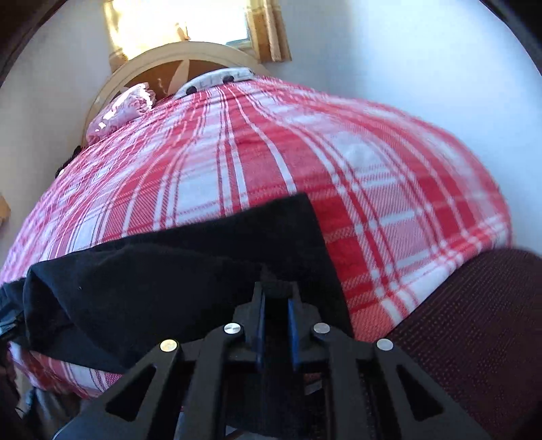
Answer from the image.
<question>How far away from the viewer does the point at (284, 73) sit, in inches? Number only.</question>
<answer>58.9</answer>
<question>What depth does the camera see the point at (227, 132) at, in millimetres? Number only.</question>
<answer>340</answer>
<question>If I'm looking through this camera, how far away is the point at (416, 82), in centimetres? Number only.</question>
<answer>82.3</answer>
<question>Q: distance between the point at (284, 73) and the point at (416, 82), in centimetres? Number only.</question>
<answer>116.9</answer>
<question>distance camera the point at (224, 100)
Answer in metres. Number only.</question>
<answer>0.711</answer>
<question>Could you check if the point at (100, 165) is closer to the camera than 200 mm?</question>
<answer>no</answer>
